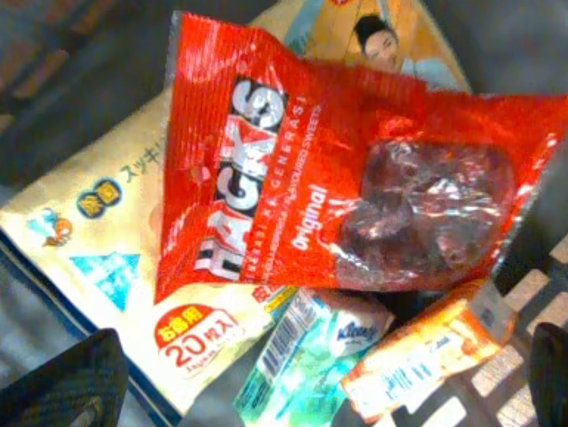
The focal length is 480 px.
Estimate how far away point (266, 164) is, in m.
0.187
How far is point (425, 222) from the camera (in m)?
0.201
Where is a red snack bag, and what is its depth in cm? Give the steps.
Position in the image: (353, 179)
Edges: (168, 154), (511, 227)
Size in pixels = √((511 - 168)² + (227 - 154)²) = 351 px
True size ≈ 14.6 cm
Depth = focal length × true size / size in pixels = 480 × 14.6 / 351 = 20.0 cm
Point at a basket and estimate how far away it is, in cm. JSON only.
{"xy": [9, 2], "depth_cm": 16.3}
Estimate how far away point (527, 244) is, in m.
0.241
